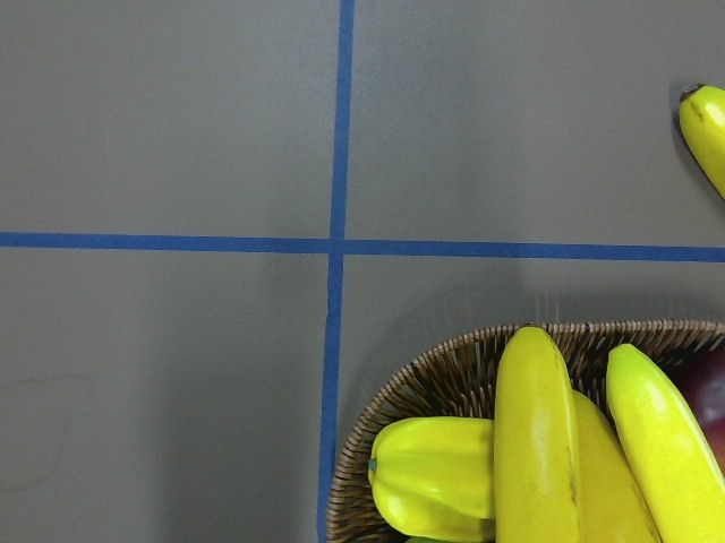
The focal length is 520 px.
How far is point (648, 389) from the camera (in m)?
0.250
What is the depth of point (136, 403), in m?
0.332
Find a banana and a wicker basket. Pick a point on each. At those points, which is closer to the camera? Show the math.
Banana: at (668, 453), depth ~ 23.6 cm
Wicker basket: at (449, 379), depth ~ 31.3 cm
Depths: 23.6 < 31.3
Closer: banana
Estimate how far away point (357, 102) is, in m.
0.359
